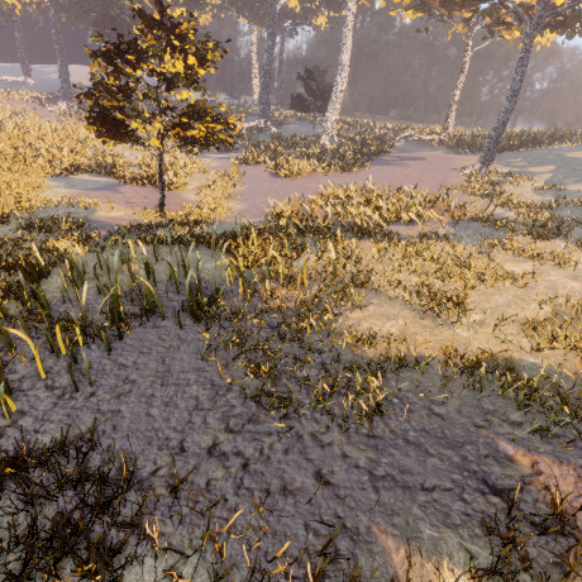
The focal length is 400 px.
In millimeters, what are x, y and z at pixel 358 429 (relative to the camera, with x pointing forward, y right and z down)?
(5536, 960, 1942)

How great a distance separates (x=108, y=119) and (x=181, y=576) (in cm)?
1447

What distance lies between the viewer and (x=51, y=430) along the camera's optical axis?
5.96 meters

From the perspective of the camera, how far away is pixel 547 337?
7061 mm

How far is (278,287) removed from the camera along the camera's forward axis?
10.2 m

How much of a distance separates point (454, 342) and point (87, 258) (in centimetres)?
1055

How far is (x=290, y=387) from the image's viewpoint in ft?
20.6

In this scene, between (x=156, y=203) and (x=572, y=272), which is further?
(x=156, y=203)

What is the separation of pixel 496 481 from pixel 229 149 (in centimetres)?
3462

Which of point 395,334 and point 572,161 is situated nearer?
point 395,334

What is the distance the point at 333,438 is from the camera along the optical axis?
17.8 feet

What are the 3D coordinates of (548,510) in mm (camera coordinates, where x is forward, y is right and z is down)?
(4152, 2830, 2412)

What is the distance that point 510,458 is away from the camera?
190 inches

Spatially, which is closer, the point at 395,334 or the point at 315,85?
the point at 395,334

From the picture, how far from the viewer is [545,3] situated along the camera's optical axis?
19.3 m

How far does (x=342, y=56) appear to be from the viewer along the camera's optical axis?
36.8 m

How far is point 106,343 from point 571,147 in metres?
32.3

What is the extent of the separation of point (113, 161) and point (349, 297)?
20.8m

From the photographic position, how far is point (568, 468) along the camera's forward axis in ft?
15.1

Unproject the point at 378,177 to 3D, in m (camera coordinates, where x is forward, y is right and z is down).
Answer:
(23.21, 5.14, -6.49)

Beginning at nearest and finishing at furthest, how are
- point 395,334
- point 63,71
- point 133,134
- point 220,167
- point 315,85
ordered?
point 395,334 → point 133,134 → point 220,167 → point 315,85 → point 63,71

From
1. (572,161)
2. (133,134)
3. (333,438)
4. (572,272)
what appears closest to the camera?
(333,438)

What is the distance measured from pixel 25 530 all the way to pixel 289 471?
2.90 metres
